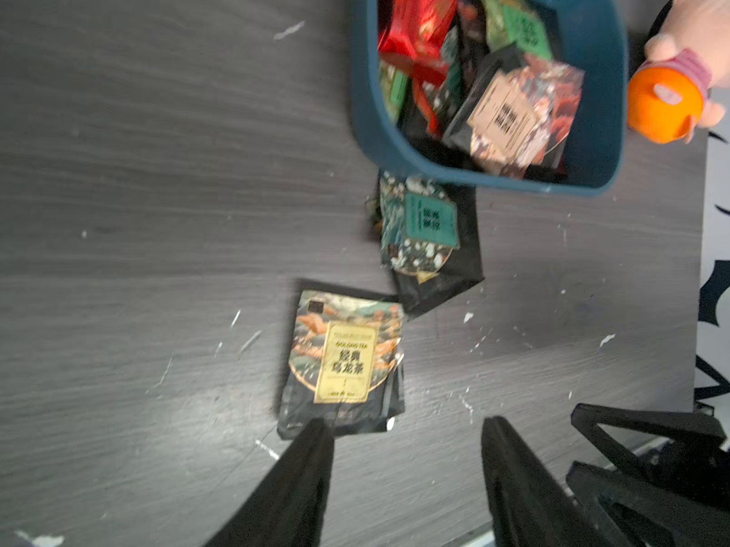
### Estimate how far the spot at pixel (358,456) lies from the spot at pixel (190,21) in the physical scene.
A. 16.4 cm B. 48.6 cm C. 28.3 cm
C

### Which sits further from the lens, the spot at pixel (579,308) or the spot at pixel (190,21)?
A. the spot at pixel (579,308) B. the spot at pixel (190,21)
A

### Guess how far the spot at pixel (529,417) is from the lens.
A. 71.4 cm B. 46.7 cm C. 30.5 cm D. 109.0 cm
C

### What's the depth to the spot at pixel (552,310)?
A. 60.6 cm B. 228.6 cm C. 31.2 cm D. 117.7 cm
C

